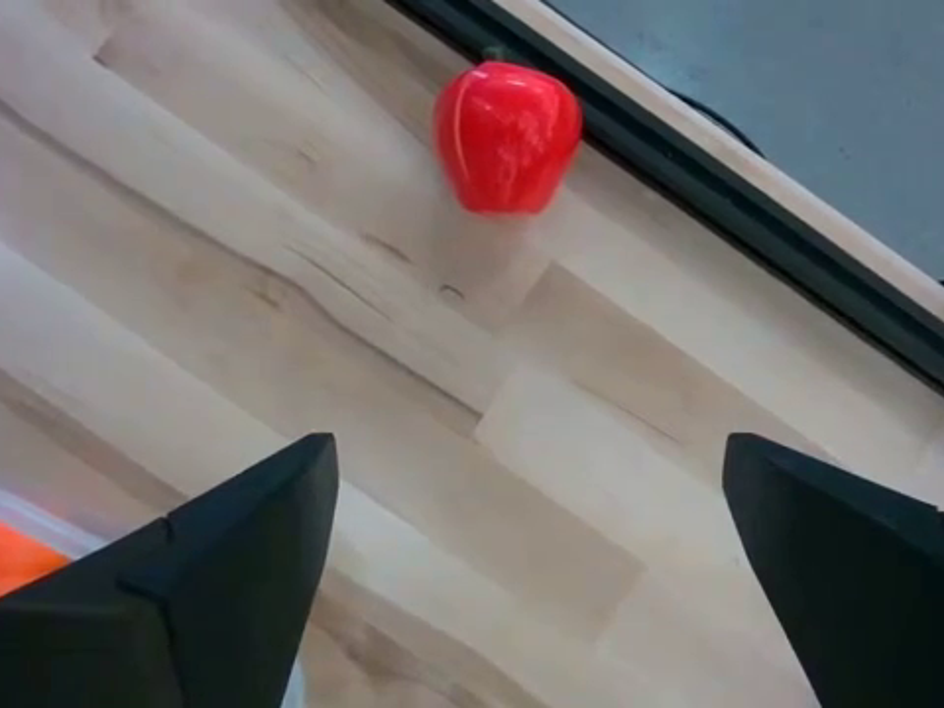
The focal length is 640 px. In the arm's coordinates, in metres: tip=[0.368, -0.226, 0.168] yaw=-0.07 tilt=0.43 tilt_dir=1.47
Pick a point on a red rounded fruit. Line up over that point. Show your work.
Red rounded fruit: at (508, 134)
Where the gripper would land: (508, 424)
Error right in the image: about -0.003 m
Error up in the image: about 0.110 m
Image right, in the arm's axes = (cos(yaw), sin(yaw)) = (cos(-0.07), sin(-0.07)) = (0.998, -0.070)
Image up, in the arm's axes = (-sin(yaw), cos(yaw)) = (0.070, 0.998)
Move = error right * image right + error up * image up = -0.003 * (0.998, -0.070) + 0.110 * (0.070, 0.998) = (0.005, 0.110) m
New position = tip + move = (0.368, -0.226) + (0.005, 0.110) = (0.373, -0.116) m
Distance to move = sqrt(0.005^2 + 0.110^2) = 0.110 m
Lined up to begin with (within 0.02 m)? 0.110 >= 0.02, so no
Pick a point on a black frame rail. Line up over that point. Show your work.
Black frame rail: at (787, 256)
Where the gripper would land: (508, 424)
Error right in the image: about 0.121 m
Error up in the image: about 0.074 m
Image right, in the arm's axes = (cos(yaw), sin(yaw)) = (cos(-0.07), sin(-0.07)) = (0.998, -0.070)
Image up, in the arm's axes = (-sin(yaw), cos(yaw)) = (0.070, 0.998)
Move = error right * image right + error up * image up = 0.121 * (0.998, -0.070) + 0.074 * (0.070, 0.998) = (0.126, 0.065) m
New position = tip + move = (0.368, -0.226) + (0.126, 0.065) = (0.494, -0.161) m
Distance to move = sqrt(0.126^2 + 0.065^2) = 0.142 m
Lined up to begin with (within 0.02 m)? 0.142 >= 0.02, so no
